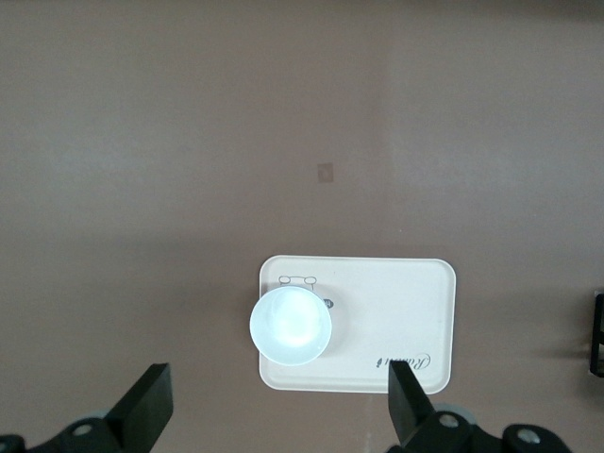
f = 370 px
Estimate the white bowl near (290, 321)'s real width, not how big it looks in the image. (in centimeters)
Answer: 11.9 centimeters
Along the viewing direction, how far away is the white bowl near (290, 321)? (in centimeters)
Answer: 57.1 centimeters
